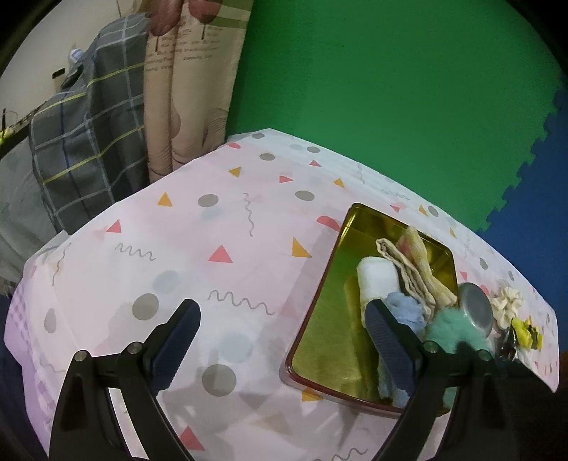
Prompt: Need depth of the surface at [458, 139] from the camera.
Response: 31.5 cm

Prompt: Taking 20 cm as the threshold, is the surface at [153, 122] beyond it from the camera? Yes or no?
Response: yes

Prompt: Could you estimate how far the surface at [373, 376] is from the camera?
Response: 18.0 cm

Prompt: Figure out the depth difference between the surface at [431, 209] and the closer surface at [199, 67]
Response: 10.3 cm

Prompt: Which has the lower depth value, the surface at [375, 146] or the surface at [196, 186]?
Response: the surface at [196, 186]

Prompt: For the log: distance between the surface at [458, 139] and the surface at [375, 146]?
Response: 20.3 cm

